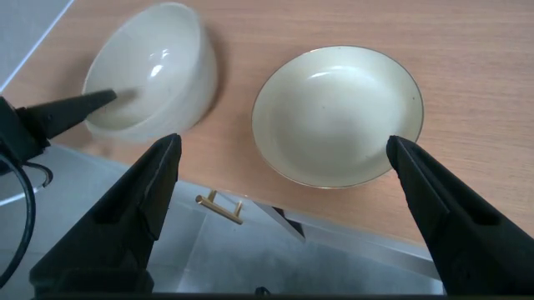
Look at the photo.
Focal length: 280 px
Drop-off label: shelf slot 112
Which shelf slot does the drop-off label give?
The label gives shelf slot 112.
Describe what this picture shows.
A deep white bowl and a shallow cream dish sit on a wooden surface, with black gripper parts reaching in from the left and the bottom of the view.
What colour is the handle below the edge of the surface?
The handle is gold.
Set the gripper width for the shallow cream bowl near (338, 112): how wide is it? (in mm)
169
